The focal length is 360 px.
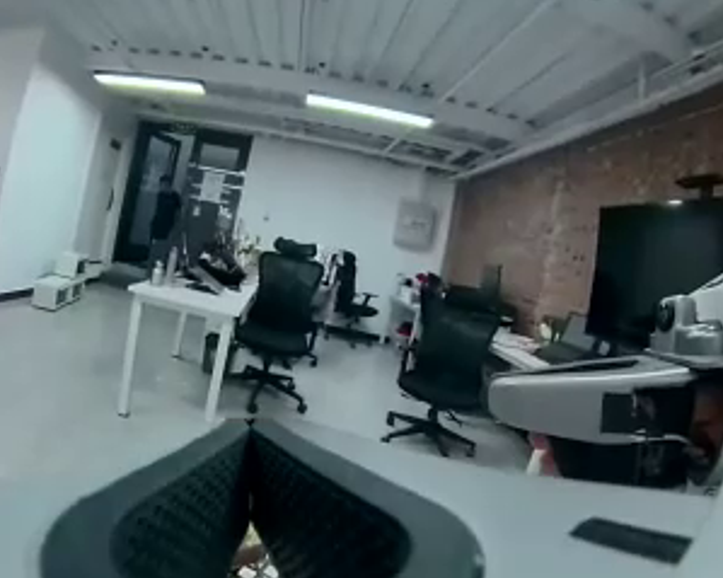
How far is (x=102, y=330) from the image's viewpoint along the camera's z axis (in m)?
2.734

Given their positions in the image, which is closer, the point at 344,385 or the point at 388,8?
the point at 388,8

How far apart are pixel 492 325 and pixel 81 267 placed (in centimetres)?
400.7

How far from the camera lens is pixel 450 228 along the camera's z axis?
5.398 m

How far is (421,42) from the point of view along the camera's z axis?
100.66 inches

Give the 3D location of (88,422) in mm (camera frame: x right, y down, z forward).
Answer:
(-1351, 750, 1501)

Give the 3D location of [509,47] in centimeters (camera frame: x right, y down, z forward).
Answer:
(120.0, -172.4, 243.7)

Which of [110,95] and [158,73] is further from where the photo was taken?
[110,95]

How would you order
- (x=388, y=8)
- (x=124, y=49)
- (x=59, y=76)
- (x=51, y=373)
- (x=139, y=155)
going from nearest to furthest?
(x=51, y=373), (x=388, y=8), (x=59, y=76), (x=124, y=49), (x=139, y=155)

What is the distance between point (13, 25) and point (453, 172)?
576.2 cm

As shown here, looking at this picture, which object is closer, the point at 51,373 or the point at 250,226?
the point at 51,373

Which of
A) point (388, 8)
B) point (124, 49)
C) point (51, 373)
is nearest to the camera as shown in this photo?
point (51, 373)

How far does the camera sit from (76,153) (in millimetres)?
3059

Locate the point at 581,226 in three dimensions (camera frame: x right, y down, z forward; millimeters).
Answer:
(1800, -459, 2920)

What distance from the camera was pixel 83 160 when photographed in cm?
324.9

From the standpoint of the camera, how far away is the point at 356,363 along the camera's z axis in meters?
4.092

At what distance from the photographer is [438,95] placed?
3468 millimetres

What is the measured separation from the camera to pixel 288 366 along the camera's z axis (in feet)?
10.583

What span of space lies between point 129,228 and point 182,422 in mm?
3933

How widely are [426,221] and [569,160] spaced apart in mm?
2442

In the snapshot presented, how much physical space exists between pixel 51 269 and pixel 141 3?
298.2 centimetres

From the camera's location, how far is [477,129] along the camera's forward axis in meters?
3.693

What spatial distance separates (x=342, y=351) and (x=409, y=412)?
1.535 m
